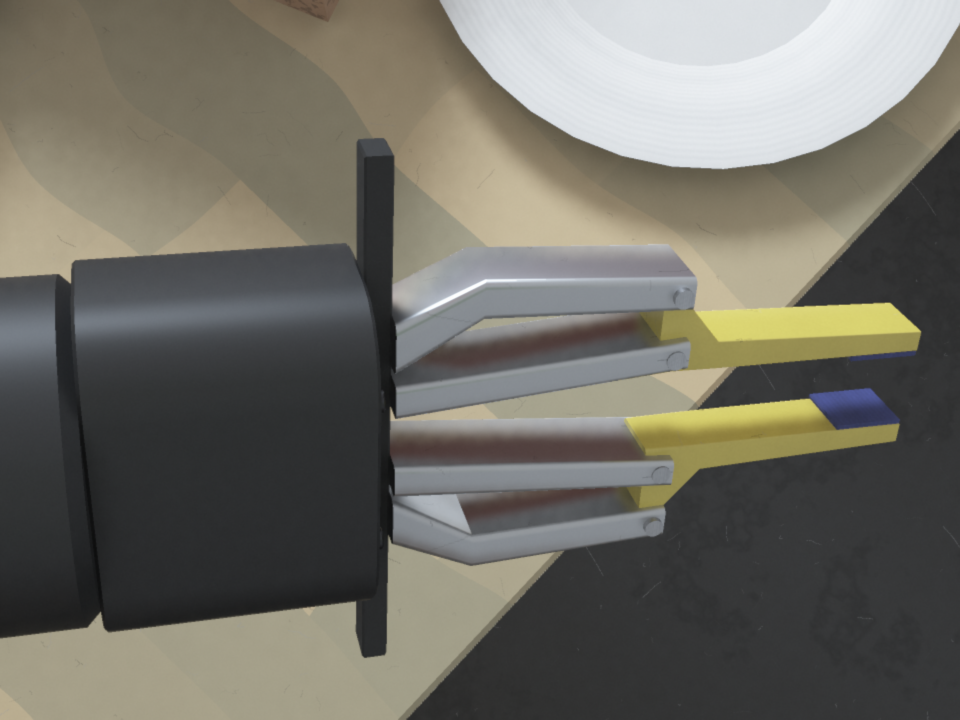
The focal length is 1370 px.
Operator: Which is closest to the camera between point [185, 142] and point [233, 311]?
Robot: Point [233, 311]
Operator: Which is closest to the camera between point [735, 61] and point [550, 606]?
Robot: Point [735, 61]
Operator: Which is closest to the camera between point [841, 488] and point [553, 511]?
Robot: Point [553, 511]
